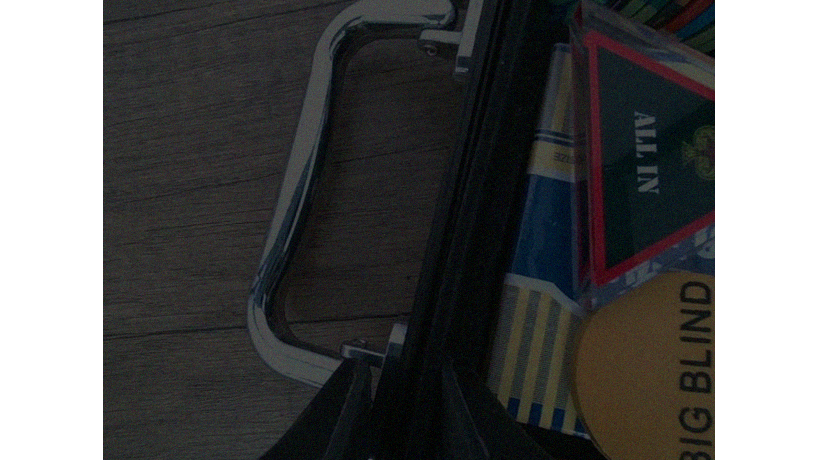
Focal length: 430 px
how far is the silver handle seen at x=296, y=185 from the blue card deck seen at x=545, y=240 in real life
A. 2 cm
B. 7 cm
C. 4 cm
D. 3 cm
B
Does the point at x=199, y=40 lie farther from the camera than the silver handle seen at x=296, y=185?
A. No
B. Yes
B
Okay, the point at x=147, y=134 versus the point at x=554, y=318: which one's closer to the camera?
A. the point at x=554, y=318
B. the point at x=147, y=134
A
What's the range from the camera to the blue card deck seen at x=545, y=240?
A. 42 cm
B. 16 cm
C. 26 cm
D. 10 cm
D
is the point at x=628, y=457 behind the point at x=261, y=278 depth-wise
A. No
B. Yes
A
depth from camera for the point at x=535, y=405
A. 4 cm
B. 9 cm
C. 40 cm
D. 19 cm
B
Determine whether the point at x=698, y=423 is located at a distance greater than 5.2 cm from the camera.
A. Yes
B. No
A
